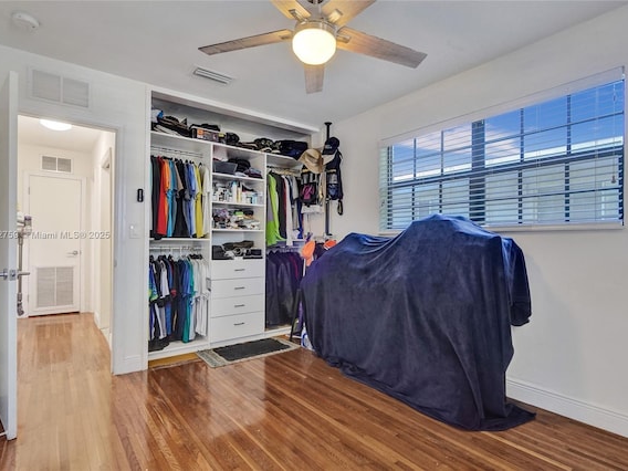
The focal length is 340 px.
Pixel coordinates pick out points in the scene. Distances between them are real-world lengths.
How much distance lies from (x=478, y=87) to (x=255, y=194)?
8.03ft

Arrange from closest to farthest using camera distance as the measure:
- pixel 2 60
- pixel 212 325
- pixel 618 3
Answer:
pixel 618 3, pixel 2 60, pixel 212 325

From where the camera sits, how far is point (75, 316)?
5150 mm

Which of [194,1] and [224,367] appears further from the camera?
[224,367]

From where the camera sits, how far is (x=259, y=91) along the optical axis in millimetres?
3259

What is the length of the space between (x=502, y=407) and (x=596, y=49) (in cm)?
230

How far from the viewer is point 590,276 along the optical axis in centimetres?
213

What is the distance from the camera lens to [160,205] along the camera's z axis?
128 inches

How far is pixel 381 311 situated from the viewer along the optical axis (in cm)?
248

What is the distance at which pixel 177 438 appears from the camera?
1976 mm

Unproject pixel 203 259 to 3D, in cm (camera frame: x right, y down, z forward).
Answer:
(-116, 25, 365)

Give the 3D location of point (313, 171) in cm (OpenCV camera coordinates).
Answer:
(0, -77, 417)

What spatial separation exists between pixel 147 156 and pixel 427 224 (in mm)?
2463

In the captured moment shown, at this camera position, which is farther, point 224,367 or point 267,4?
point 224,367

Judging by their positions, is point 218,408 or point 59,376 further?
point 59,376

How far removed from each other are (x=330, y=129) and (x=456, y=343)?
3.02m

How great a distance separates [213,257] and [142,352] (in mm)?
1077

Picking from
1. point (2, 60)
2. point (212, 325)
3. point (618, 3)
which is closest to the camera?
point (618, 3)

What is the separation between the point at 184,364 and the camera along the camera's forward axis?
3.16m

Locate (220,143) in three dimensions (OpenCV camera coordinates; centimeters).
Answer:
(-98, -98, 366)

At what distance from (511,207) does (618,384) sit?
1273mm

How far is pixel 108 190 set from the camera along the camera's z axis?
428 centimetres

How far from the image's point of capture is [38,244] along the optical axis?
5.17 m
